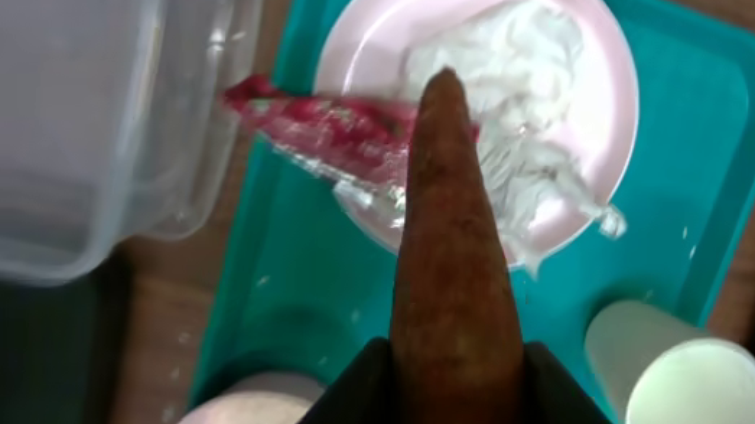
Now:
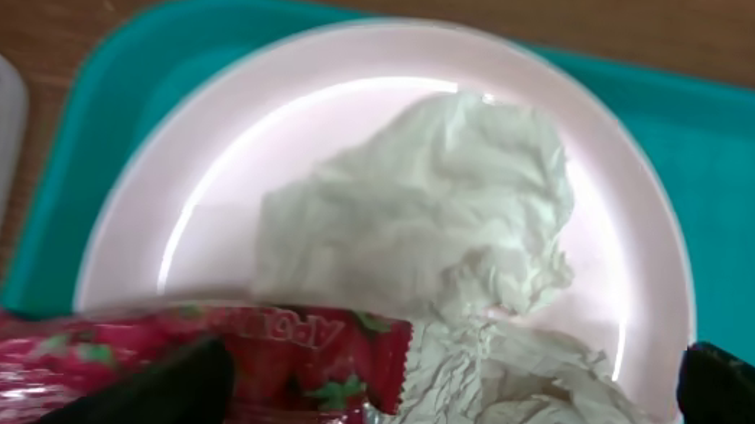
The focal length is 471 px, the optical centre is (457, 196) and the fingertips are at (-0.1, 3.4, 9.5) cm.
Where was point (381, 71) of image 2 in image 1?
out of view
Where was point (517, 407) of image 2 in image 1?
[528, 175]
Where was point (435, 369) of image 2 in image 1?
[488, 152]
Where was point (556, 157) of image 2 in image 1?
[577, 48]
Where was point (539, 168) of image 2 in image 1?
[566, 52]
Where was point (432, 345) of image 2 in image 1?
[489, 140]
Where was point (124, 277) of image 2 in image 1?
[331, 77]
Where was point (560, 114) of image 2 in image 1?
[586, 21]
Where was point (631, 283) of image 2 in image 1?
[604, 125]
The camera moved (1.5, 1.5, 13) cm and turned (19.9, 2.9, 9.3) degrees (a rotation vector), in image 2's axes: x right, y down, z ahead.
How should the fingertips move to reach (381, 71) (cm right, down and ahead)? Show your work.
In image 1: out of view, so can't triangulate
Depth by eye ≈ 16.0 cm
Right of the camera = (x - centre x) × depth / focal length = (381 - 457) × 16.0 / 471 = -2.6 cm
Down from the camera = (y - centre y) × depth / focal length = (71 - 196) × 16.0 / 471 = -4.2 cm
From the fingertips = (right, down, depth) - fingertips = (-2.6, -4.2, 16.0) - (-0.1, 3.4, 9.5) = (-2.5, -7.6, 6.5) cm
Between the fingers? no
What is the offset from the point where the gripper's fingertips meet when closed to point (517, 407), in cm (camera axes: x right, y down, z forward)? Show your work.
In image 1: (528, 175)
Lens distortion: small
Corrected for the turn = (528, 175) rotated by (-19.9, -2.9, -9.3) degrees = (515, 332)
Shift in y = 332 - 407 = -75 px
Pixels from centre = 332 - 196 = 136 px
Depth = (focal length × move down - pixels from centre × move ahead) / shift = (471 × 1.5 - 136 × 13) / (-75) = (706.5 - 1768) / (-75) = -1061.5 / (-75) = 14.2 cm
Right of the camera = (x - centre x) × depth / focal length = (517 - 457) × 14.2 / 471 = 1.8 cm
Down from the camera = (y - centre y) × depth / focal length = (407 - 196) × 14.2 / 471 = 6.4 cm
From the fingertips = (right, down, depth) - fingertips = (1.8, 6.4, 14.2) - (-0.1, 3.4, 9.5) = (1.9, 3.0, 4.7) cm
Between the fingers? no
